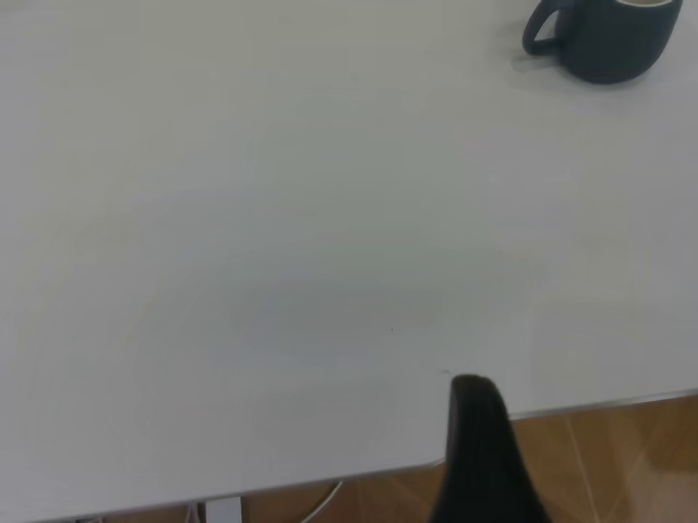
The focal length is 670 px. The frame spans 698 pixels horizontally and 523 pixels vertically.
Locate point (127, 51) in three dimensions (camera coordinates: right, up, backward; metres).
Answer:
(-0.203, 0.193, -0.597)

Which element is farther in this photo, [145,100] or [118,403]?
[145,100]

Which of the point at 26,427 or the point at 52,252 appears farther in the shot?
the point at 52,252

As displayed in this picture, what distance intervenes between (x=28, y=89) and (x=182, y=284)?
239 millimetres

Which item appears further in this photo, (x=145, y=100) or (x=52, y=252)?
(x=145, y=100)

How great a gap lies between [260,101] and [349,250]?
0.532ft

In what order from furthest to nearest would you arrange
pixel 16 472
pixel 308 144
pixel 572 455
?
1. pixel 572 455
2. pixel 308 144
3. pixel 16 472

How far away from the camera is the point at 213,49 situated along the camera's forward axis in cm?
59.7

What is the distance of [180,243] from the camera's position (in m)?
0.51

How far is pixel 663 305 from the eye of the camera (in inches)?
19.10

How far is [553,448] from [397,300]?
0.85m

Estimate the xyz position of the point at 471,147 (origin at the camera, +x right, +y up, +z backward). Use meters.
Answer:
(0.094, 0.100, -0.548)

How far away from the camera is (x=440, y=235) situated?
51.3 centimetres

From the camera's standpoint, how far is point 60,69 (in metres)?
0.59

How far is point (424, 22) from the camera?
0.61 m

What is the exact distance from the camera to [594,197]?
525mm

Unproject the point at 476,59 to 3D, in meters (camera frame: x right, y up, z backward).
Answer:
(0.105, 0.184, -0.588)

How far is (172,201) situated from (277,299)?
0.399 ft

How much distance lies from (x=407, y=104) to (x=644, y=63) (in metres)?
0.19

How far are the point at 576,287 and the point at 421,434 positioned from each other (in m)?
0.16

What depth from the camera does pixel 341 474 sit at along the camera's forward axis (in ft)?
1.45

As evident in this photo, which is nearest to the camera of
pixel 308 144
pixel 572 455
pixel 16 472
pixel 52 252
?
pixel 16 472

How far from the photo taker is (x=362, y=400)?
18.07 inches
